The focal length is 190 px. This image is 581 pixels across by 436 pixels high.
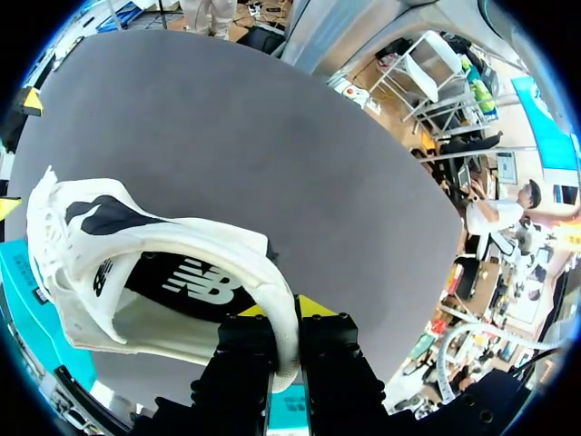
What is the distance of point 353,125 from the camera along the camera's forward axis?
1.111 feet

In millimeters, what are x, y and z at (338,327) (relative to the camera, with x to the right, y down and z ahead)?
(22, 48, 76)

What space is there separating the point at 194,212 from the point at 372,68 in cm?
192.6

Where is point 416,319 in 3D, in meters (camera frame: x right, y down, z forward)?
(0.412, 0.315, 0.464)

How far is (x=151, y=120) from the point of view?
0.231 m

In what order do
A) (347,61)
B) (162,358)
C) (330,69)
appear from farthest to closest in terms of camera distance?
(330,69) → (347,61) → (162,358)

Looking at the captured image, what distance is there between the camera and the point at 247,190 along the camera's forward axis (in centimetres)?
29.2

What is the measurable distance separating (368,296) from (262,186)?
0.322 meters

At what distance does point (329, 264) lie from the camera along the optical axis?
0.344 meters

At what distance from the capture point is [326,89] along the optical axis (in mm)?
316

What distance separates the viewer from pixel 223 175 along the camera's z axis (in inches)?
11.00

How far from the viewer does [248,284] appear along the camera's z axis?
84 mm

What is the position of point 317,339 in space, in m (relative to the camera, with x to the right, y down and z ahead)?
(0.012, 0.050, 0.071)

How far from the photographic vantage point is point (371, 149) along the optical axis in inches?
13.97

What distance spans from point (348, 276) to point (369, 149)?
0.264 meters

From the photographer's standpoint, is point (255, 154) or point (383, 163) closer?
point (255, 154)

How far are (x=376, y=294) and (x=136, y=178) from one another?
53.2 cm

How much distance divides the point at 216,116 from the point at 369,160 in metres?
0.299

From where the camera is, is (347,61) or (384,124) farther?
(384,124)

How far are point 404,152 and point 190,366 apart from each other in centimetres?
68.9

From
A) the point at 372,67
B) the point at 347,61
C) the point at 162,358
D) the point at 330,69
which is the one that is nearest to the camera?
the point at 162,358

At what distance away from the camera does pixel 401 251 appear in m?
0.402

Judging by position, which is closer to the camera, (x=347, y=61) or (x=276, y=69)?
(x=276, y=69)
